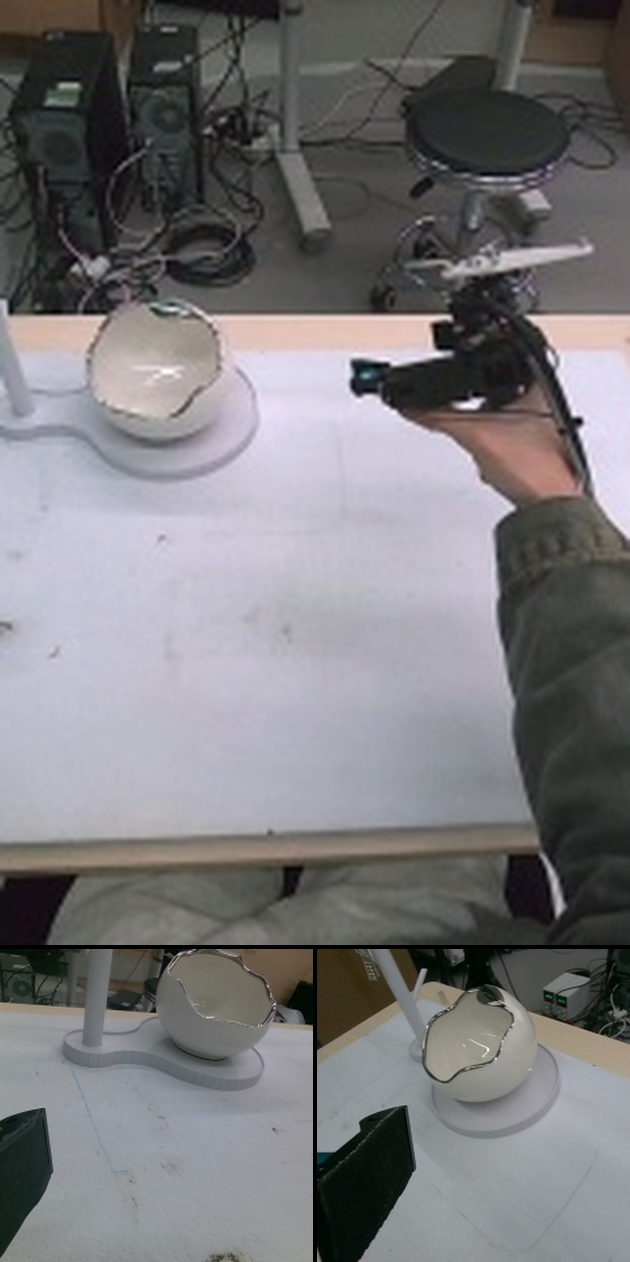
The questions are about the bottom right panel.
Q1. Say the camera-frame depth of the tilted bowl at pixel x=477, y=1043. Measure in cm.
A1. The depth is 37.2 cm.

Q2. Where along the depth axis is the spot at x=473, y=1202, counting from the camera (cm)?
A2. Somewhere near 28.2 cm.

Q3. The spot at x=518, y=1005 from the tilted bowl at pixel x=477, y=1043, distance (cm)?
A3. That's roughly 9.0 cm.

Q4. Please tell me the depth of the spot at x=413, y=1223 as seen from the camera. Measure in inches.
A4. Its depth is about 11.3 in.

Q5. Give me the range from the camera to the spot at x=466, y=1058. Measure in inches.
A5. About 14.9 in.

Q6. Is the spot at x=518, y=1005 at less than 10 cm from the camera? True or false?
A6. False

